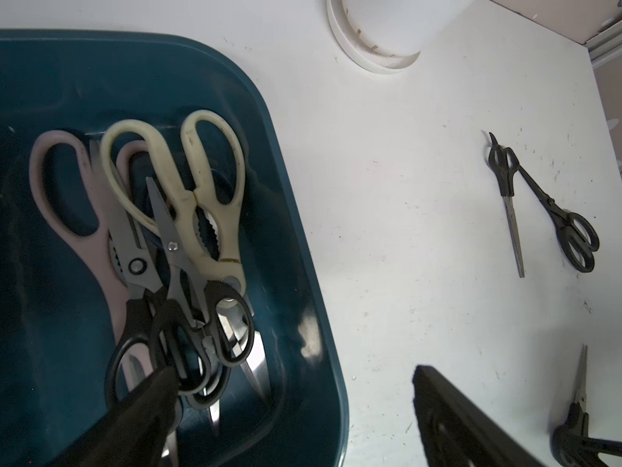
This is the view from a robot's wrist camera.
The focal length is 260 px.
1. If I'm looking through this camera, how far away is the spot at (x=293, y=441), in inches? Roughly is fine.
6 in
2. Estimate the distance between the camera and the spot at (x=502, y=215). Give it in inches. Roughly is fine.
13 in
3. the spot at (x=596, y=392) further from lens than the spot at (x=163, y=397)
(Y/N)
Y
